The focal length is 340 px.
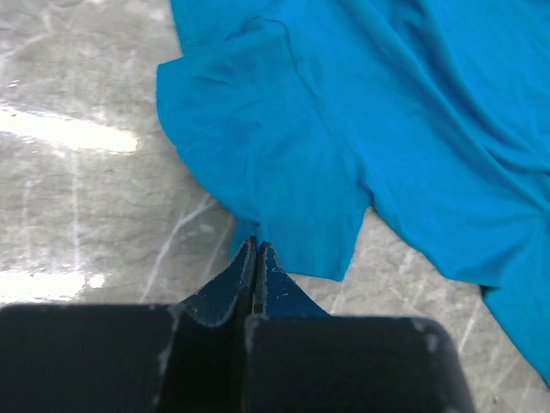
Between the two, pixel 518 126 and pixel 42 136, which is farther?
pixel 518 126

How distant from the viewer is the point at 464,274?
30.4 centimetres

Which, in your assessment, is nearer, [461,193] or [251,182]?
[251,182]

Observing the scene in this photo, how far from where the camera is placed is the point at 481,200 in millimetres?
310

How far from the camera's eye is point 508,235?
329 millimetres

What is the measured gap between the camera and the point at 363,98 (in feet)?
0.82

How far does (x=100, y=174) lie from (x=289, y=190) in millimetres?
115

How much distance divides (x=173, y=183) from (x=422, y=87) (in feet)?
0.66

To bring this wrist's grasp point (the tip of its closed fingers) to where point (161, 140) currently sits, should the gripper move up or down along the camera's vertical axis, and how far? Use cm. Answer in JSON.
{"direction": "up", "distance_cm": 5.8}

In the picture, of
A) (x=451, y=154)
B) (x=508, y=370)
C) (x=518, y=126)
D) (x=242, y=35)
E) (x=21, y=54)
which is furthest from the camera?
(x=508, y=370)

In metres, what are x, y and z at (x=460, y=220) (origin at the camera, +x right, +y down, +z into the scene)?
(0.168, 0.011, 0.300)

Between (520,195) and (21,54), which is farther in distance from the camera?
(520,195)

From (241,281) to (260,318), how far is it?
0.06 meters

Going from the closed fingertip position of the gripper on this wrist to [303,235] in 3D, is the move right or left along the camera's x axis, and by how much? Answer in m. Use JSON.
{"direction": "right", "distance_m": 0.027}

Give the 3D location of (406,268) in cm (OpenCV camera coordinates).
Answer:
(11.2, 5.0, 28.2)

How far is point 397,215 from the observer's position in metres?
0.27

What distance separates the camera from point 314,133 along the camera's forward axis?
232mm

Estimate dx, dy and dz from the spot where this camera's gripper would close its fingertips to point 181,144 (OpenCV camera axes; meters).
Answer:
(-0.049, -0.056, 0.052)

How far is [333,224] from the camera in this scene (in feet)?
0.80

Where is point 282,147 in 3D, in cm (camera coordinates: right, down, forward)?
(0.6, -4.1, 22.4)

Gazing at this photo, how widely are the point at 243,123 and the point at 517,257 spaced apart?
0.31 m

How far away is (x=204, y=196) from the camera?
0.696ft

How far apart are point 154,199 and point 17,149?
7.2 centimetres

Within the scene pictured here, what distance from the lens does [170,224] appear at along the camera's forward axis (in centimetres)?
20.5

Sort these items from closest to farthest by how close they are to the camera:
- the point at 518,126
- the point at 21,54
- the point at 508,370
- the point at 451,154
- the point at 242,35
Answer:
the point at 21,54, the point at 242,35, the point at 451,154, the point at 518,126, the point at 508,370

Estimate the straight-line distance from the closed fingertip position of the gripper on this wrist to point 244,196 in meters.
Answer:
0.07

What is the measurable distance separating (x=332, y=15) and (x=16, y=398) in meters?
0.26
